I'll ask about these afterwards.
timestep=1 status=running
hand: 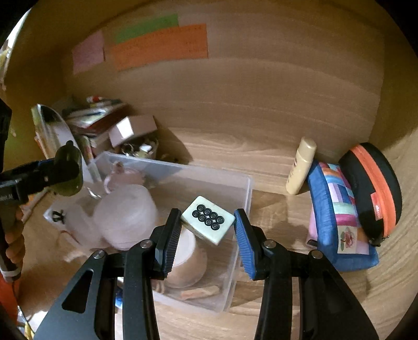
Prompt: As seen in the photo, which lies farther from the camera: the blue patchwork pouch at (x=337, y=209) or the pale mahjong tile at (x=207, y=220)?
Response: The blue patchwork pouch

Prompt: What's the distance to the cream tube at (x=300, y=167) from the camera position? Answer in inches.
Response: 8.7 inches

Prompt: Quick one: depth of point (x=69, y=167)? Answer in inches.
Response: 4.6 inches

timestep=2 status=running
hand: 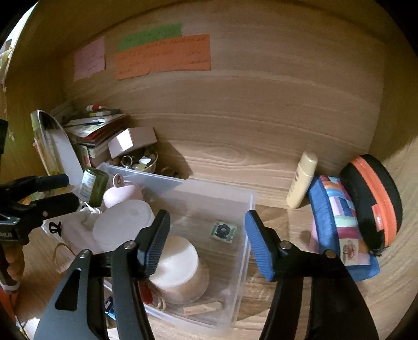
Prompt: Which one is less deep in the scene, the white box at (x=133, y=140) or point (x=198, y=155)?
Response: The white box at (x=133, y=140)

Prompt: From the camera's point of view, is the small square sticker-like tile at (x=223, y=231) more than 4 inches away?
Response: Yes

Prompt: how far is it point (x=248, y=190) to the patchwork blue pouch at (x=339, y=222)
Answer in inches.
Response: 5.3 inches

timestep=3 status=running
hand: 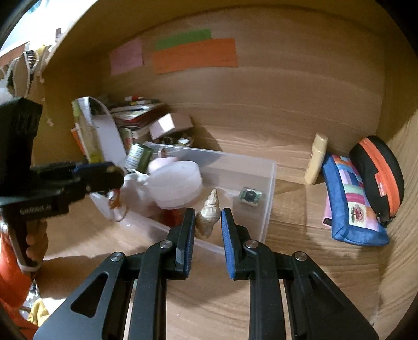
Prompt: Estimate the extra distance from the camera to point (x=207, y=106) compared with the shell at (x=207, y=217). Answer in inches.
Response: 8.7 inches

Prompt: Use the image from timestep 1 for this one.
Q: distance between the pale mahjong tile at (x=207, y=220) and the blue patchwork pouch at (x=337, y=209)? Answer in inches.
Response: 6.7 inches

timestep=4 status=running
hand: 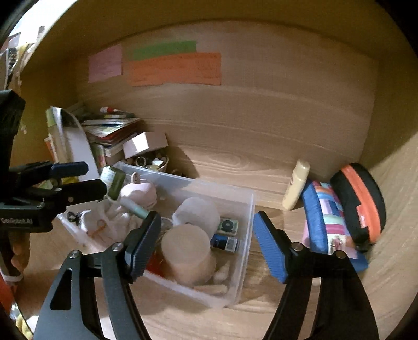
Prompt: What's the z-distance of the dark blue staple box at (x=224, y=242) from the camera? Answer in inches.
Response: 9.1 inches

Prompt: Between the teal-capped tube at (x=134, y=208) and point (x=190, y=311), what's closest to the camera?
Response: Point (x=190, y=311)

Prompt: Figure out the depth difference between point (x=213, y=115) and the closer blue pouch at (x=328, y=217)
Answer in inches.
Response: 4.3 inches

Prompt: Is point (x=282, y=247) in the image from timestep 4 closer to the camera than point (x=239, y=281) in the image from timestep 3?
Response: Yes

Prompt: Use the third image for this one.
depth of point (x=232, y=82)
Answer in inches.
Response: 11.2 inches

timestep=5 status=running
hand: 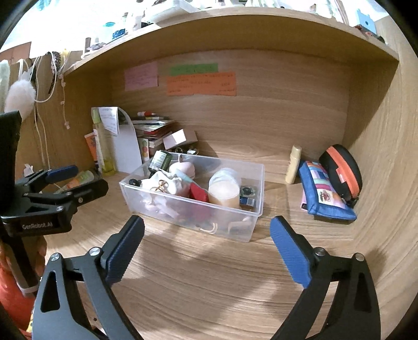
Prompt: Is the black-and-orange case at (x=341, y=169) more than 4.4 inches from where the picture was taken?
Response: Yes

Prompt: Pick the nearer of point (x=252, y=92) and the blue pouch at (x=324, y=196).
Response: The blue pouch at (x=324, y=196)

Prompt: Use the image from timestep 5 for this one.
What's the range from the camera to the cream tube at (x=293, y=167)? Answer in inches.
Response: 14.4 inches

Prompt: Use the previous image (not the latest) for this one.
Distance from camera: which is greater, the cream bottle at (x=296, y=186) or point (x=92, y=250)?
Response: The cream bottle at (x=296, y=186)

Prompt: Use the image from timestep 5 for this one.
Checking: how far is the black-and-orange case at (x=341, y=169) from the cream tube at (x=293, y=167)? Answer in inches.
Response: 5.3 inches

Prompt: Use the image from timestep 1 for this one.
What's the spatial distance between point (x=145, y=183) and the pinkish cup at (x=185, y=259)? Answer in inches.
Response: 7.0 inches

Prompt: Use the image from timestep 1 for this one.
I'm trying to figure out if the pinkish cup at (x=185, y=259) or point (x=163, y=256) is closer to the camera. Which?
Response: Point (x=163, y=256)

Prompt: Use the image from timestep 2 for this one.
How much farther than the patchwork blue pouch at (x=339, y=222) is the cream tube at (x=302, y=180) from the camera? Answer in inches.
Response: 2.9 inches

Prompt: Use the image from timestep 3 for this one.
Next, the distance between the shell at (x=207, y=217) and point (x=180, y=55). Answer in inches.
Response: 13.4 inches

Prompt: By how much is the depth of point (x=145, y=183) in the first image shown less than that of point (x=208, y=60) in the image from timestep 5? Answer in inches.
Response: 3.4 inches

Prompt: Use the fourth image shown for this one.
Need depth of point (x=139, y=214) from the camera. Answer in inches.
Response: 8.0 inches

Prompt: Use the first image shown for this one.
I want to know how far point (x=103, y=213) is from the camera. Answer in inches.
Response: 5.2 inches

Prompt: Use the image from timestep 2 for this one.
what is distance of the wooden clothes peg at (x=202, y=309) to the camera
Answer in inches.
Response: 4.7 inches

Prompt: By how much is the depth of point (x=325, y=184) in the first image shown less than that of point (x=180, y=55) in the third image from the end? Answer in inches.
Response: 3.7 inches

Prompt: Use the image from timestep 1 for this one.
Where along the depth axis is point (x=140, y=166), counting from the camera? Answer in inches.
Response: 9.4 inches

